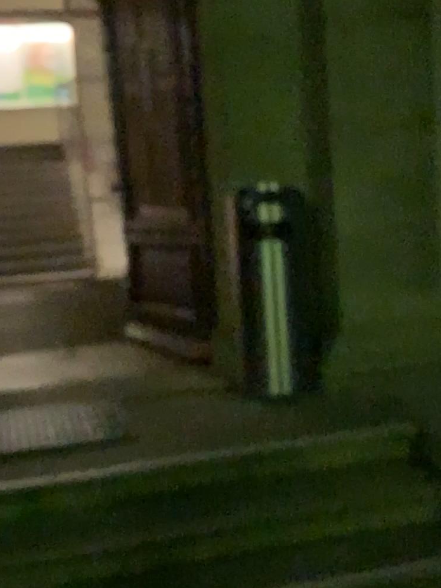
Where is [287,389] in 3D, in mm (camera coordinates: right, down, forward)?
(324, 460, 4599)

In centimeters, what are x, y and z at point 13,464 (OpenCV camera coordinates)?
(-84, 70, 393)

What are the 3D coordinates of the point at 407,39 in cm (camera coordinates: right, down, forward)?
(93, -126, 475)

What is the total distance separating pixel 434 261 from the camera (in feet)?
16.1

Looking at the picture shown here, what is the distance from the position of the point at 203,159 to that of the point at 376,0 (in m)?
1.16

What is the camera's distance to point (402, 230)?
4850mm

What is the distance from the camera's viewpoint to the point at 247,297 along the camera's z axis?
4.61 m

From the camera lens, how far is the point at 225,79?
485cm

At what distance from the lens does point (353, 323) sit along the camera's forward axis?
4.81m

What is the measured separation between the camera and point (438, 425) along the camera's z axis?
13.1ft

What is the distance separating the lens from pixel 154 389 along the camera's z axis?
474 cm

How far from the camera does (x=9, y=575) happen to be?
133 inches

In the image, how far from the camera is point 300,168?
4980mm
